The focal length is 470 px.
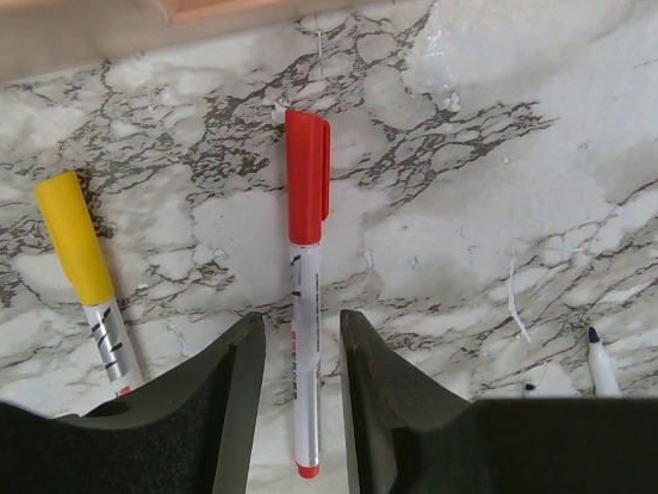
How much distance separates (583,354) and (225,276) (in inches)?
6.10

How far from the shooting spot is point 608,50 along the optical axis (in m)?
0.159

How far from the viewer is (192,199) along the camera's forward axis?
0.498 ft

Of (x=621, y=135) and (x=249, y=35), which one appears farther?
(x=621, y=135)

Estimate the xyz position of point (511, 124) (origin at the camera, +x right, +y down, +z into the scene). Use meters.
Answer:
(0.063, -0.042, 0.161)

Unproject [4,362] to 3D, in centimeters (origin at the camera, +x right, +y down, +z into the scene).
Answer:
(-11.3, 4.0, 15.9)

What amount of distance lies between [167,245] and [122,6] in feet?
0.244

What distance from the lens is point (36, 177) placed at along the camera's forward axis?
0.142 m

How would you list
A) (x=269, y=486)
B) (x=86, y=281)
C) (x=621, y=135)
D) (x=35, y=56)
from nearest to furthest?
1. (x=35, y=56)
2. (x=86, y=281)
3. (x=621, y=135)
4. (x=269, y=486)

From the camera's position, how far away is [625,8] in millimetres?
155

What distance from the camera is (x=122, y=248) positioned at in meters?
0.153

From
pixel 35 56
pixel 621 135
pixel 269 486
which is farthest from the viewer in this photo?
pixel 269 486

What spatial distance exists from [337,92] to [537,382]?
14.8 centimetres

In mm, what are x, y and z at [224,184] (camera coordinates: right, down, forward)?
(-34, -20, 152)

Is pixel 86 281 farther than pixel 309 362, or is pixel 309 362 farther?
pixel 309 362

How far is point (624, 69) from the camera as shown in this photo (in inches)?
6.36

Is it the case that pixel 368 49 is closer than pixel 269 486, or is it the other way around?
pixel 368 49

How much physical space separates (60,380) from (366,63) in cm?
15.2

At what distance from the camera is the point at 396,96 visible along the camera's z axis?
0.499 ft

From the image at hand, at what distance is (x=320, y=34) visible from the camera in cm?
14.2

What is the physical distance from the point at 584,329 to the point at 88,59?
8.13 inches

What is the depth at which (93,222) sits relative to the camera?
0.488 ft

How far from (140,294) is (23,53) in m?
0.078
